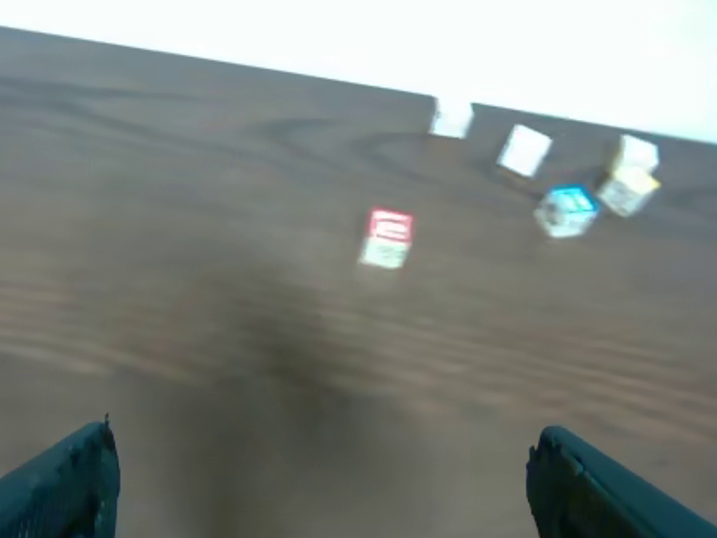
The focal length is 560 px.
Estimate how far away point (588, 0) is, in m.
0.491
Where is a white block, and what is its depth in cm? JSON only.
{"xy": [525, 150], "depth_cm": 50.5}
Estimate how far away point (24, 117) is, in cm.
46.3
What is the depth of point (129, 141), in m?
0.464
